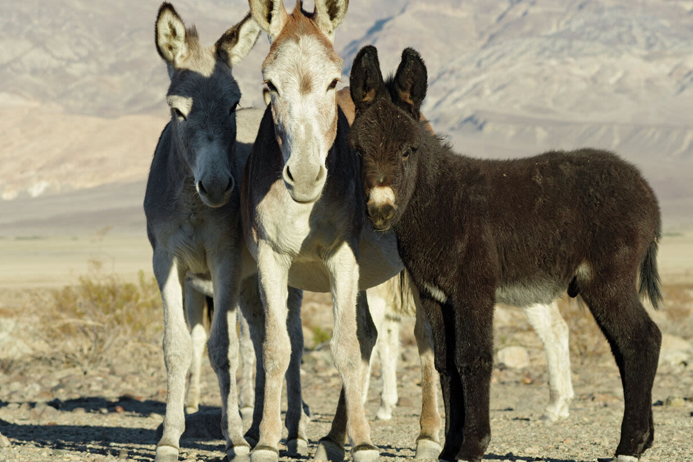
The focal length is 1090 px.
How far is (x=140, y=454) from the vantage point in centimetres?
938

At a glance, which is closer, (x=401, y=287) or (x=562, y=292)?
(x=562, y=292)

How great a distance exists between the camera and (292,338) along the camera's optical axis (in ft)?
31.0

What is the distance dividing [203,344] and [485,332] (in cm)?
528

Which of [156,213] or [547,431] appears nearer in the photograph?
[156,213]

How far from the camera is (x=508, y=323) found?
26929mm

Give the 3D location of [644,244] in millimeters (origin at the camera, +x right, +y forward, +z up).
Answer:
(2203, 7961, -103)

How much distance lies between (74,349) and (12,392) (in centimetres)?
321

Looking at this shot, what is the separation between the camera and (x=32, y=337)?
19.4 m

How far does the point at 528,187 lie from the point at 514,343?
1389 cm

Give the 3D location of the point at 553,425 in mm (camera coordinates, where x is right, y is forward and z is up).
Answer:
(2208, 11594, -2076)

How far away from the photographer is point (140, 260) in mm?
74086

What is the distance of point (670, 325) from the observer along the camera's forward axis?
1038 inches

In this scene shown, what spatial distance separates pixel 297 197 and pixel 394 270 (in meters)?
1.54

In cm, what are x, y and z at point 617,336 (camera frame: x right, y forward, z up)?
(198, 790, -77)

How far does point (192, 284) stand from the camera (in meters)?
9.95

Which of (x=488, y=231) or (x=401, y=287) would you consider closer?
(x=488, y=231)

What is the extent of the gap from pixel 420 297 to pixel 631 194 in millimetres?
1750

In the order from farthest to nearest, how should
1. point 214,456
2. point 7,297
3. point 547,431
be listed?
point 7,297
point 547,431
point 214,456

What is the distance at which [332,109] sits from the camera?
7809 millimetres

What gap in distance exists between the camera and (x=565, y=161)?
828cm

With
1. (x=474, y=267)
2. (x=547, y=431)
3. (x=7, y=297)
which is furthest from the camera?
(x=7, y=297)

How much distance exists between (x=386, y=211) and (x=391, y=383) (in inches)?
247
